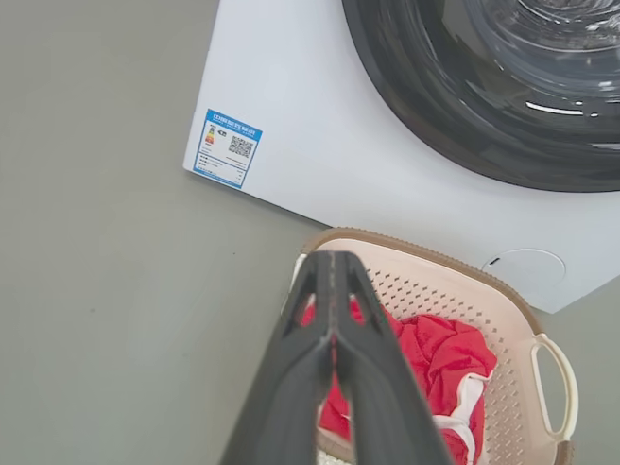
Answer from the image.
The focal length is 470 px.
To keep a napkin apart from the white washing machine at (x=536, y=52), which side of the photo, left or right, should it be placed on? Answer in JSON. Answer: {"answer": "left"}
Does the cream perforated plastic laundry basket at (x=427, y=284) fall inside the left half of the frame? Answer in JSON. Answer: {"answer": "no"}
